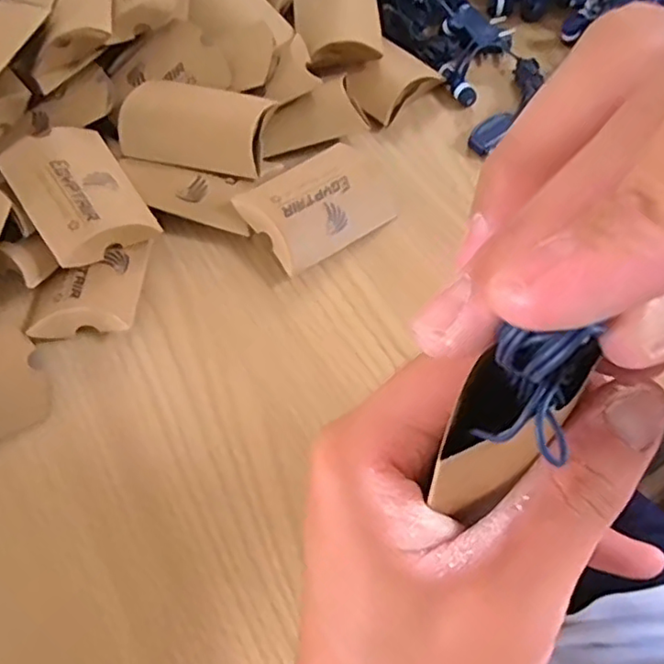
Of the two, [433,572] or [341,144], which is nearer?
[433,572]

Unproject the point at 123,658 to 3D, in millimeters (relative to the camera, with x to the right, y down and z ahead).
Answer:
(-88, 138, 257)

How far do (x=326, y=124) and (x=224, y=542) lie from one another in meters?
0.250

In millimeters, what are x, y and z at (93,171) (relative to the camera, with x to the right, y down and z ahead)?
(-133, -89, 342)

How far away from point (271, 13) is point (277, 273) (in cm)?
20.2

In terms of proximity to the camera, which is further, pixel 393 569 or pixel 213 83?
pixel 213 83

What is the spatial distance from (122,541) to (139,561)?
0.013 meters

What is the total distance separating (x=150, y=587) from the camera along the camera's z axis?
0.270m

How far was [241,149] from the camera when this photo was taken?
0.358 metres

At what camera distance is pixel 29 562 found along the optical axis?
27.3 cm

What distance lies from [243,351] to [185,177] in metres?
0.110

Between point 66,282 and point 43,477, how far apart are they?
0.102 metres

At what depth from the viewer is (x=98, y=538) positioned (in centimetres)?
27.9

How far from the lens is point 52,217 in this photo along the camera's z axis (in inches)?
12.64

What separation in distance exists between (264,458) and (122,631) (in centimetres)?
9.5

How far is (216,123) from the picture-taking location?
0.364m

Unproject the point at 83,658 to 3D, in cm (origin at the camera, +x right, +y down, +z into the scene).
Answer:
(-10.5, 13.8, 25.7)

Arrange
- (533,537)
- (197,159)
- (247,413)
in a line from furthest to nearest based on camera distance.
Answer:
1. (197,159)
2. (247,413)
3. (533,537)

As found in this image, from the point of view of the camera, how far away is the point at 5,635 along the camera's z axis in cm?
26.2

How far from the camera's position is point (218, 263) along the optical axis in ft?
1.135

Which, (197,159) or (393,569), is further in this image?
(197,159)

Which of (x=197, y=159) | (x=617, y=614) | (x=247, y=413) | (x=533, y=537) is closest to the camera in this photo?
(x=533, y=537)

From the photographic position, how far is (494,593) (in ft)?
0.407
